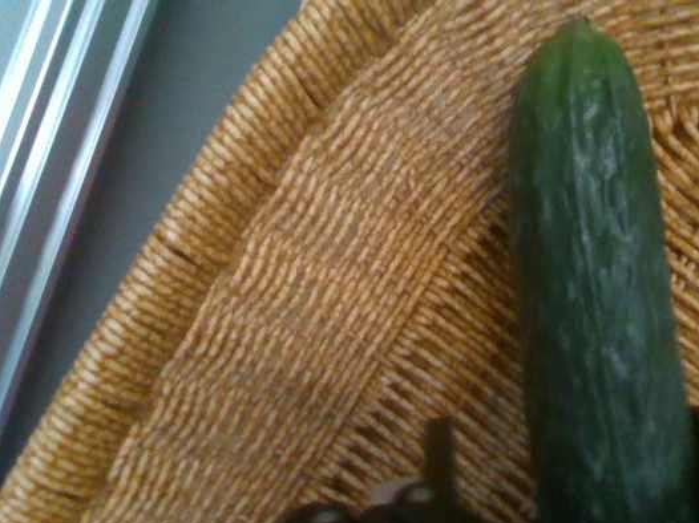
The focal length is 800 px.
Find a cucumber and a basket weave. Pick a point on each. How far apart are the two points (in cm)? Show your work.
Cucumber: pixel (603, 333), depth ~ 18.8 cm
Basket weave: pixel (266, 400), depth ~ 22.8 cm
Gap in the image plane ~ 8.9 cm
Depth gap = 22.8 - 18.8 = 4.0 cm
Straight-line distance = sqrt(gap in the image plane**2 + depth gap**2) = sqrt(8.9**2 + 4.0**2) = 9.8 cm
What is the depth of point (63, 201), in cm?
39.7
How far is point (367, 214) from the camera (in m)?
0.223
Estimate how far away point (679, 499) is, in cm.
17.0
